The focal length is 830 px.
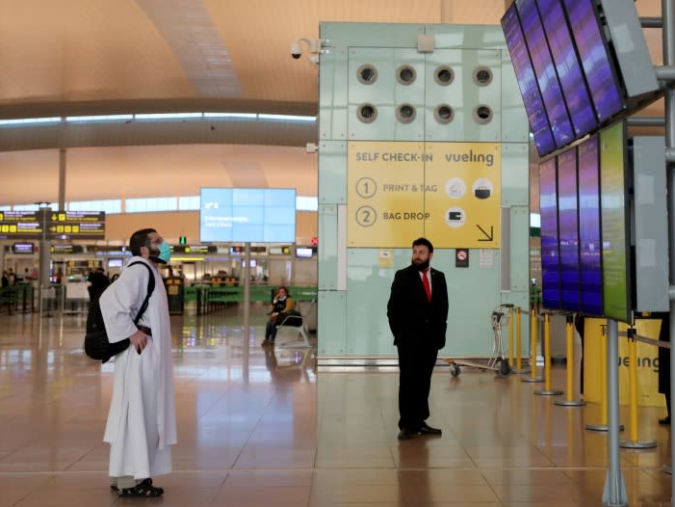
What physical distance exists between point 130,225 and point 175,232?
2.75m

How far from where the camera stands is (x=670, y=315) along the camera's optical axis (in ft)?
12.9

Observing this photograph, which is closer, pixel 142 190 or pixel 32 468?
pixel 32 468

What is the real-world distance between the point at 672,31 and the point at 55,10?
56.3 feet

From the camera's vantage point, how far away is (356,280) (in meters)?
11.6

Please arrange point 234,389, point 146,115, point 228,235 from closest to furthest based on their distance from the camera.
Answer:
1. point 234,389
2. point 228,235
3. point 146,115

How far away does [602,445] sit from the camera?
20.5ft

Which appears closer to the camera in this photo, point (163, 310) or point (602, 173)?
point (602, 173)

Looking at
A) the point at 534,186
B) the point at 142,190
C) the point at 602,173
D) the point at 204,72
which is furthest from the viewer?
the point at 142,190

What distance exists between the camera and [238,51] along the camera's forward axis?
72.5ft

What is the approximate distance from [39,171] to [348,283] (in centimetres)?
2982

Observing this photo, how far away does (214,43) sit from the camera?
21.2m

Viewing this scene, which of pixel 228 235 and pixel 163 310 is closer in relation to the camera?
pixel 163 310

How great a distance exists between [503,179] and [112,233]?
135 feet

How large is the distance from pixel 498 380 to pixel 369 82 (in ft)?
15.0

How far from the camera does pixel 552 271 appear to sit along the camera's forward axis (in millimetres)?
5170

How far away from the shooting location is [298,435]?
6744mm

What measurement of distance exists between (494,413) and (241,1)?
13103 millimetres

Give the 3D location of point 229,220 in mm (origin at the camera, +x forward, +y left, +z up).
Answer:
(15563, 2030, 625)

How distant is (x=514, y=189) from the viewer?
1172 centimetres

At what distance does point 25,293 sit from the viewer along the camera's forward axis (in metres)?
29.9

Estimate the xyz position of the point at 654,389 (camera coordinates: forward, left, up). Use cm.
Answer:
(834, -320, -138)

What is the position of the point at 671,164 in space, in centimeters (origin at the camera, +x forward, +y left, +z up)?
(392, -159, 42)
